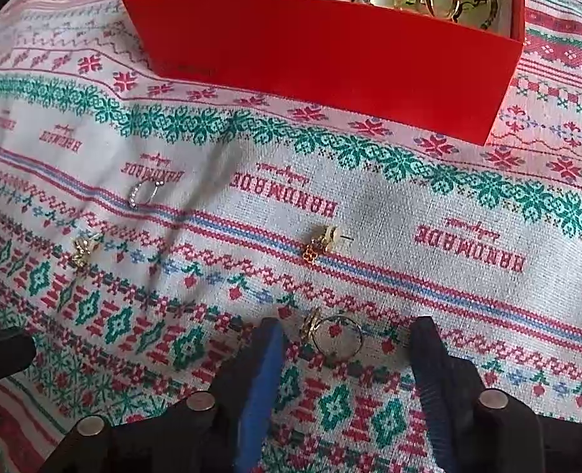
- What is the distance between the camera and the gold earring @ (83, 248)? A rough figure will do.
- In camera coordinates, the gold earring @ (83, 248) has a depth of 16 cm.
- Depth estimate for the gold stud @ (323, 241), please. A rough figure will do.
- The distance between the camera and the gold stud @ (323, 241) comes out to 14 cm.
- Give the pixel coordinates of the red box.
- (330, 60)
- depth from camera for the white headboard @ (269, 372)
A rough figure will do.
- This photo doesn't show any white headboard.
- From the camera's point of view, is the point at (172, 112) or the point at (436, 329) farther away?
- Between the point at (436, 329) and the point at (172, 112), the object deeper in the scene is the point at (172, 112).
